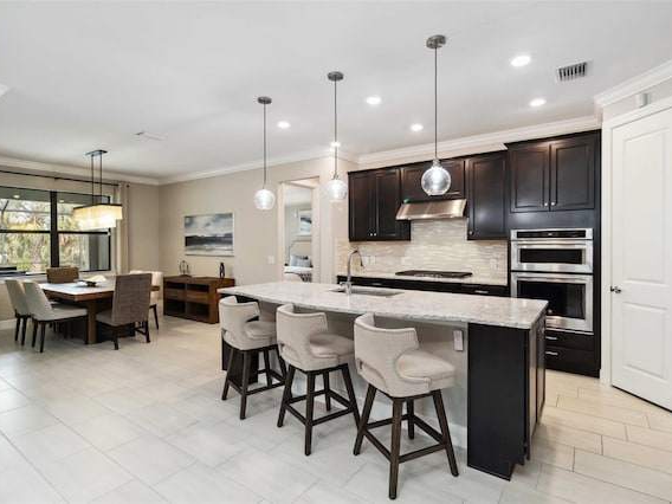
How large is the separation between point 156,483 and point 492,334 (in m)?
2.07

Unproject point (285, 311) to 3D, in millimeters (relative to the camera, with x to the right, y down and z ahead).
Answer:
(-339, 406, 2550)

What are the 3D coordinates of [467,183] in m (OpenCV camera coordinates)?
(1.65, -0.85, 4.60)

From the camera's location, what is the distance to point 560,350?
12.3 feet

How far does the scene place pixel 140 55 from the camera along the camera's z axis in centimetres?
270

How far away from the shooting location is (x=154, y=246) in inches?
315

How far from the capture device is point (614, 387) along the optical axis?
3336 millimetres

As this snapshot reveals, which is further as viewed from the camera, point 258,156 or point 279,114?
point 258,156

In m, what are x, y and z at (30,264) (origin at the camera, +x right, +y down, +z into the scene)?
(-5.10, 0.21, 6.40)

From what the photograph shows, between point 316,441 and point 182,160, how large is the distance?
16.8 feet

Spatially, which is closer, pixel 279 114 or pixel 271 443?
pixel 271 443

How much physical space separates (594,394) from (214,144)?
5173 millimetres

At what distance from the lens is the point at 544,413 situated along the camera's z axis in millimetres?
2897

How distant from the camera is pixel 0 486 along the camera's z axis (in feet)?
7.01

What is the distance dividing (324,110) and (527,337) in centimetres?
286

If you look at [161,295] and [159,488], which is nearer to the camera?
[159,488]

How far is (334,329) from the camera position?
3.10m

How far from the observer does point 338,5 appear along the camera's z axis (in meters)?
2.12

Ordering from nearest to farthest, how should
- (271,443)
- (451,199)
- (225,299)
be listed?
(271,443), (225,299), (451,199)

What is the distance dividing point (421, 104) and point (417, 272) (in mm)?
2279

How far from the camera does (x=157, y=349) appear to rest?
4843 millimetres

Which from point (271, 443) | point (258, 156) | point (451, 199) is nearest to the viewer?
point (271, 443)

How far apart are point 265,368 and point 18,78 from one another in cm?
314
